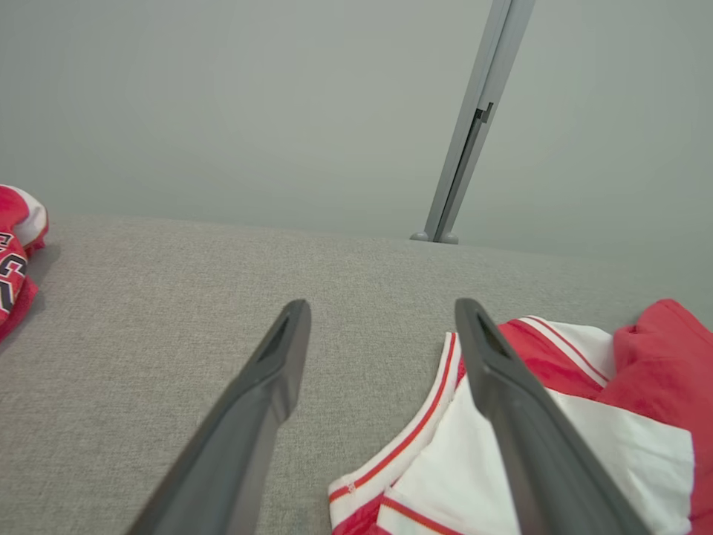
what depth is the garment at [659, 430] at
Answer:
Estimated at 0.177 metres.
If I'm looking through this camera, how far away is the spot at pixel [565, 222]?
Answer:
The camera is 0.768 metres from the spot at pixel [565, 222].
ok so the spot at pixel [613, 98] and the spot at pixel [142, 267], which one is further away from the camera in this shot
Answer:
The spot at pixel [613, 98] lies farther out.
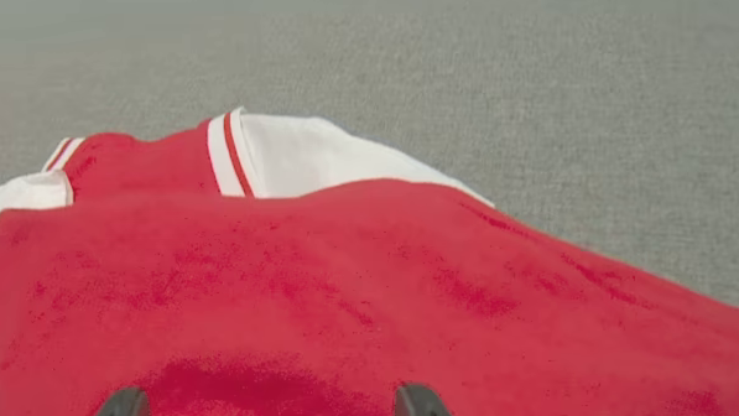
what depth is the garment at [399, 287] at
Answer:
Estimated at 0.162 metres.
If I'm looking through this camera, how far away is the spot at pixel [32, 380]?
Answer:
The camera is 0.132 metres from the spot at pixel [32, 380].
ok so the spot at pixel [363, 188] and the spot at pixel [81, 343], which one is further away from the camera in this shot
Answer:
The spot at pixel [363, 188] lies farther out.
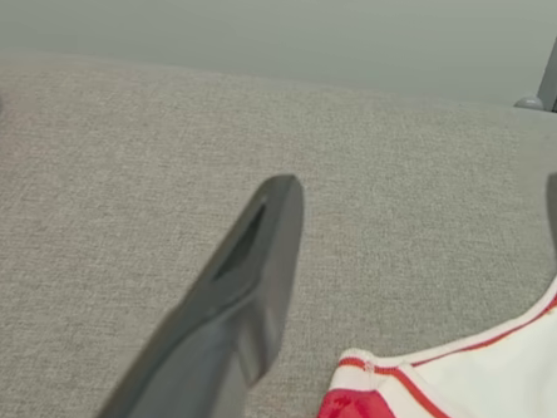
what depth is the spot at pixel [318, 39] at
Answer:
Estimated at 0.693 metres.
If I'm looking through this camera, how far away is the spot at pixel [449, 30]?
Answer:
The camera is 0.670 metres from the spot at pixel [449, 30].
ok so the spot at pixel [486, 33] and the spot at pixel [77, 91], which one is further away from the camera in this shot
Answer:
The spot at pixel [486, 33] lies farther out.
